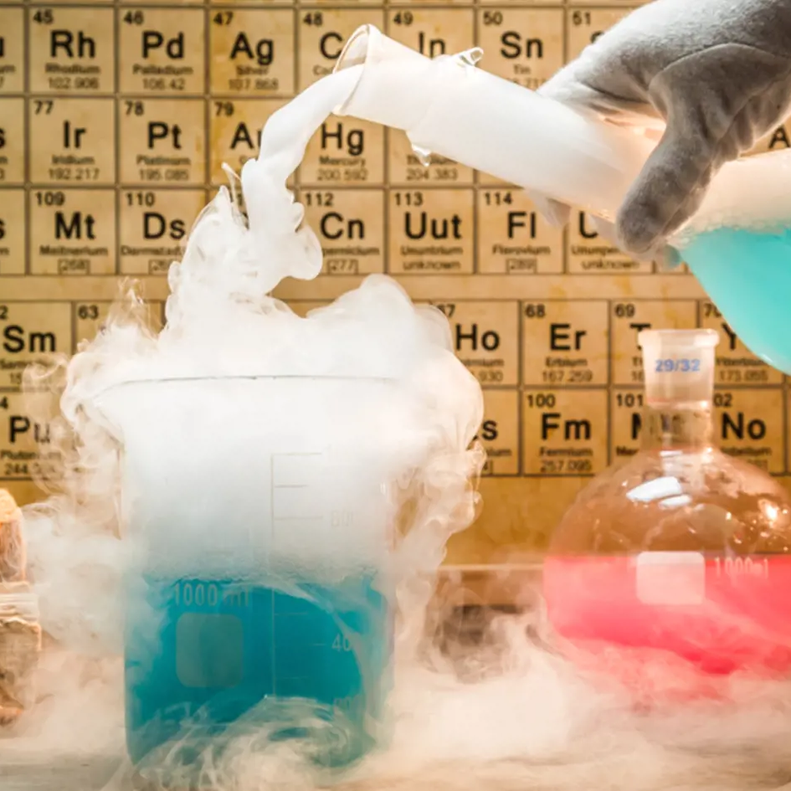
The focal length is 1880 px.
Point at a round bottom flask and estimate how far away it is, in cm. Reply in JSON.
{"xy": [681, 547], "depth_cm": 88.0}
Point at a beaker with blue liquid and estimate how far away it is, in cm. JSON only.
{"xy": [259, 562], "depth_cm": 72.3}
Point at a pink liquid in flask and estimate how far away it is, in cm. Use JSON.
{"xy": [686, 611], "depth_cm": 87.4}
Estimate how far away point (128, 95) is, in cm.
106.4
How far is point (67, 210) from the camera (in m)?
1.066
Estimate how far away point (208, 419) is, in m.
0.726
